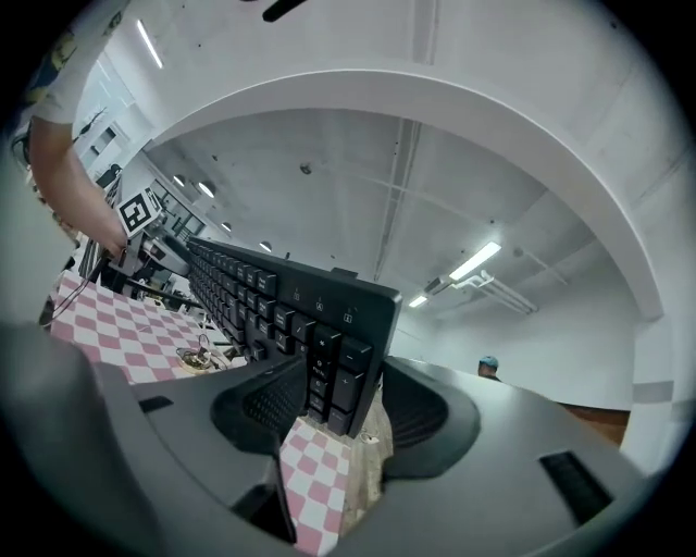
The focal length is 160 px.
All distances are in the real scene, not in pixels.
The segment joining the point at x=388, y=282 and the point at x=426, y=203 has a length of 4.00m.
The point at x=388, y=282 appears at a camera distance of 6.18m.
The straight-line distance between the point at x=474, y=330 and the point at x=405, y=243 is 2.95m.
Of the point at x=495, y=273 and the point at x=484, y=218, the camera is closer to the point at x=484, y=218.
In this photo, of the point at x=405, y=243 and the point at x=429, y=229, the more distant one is the point at x=405, y=243.
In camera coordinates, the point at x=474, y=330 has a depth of 3.55m.
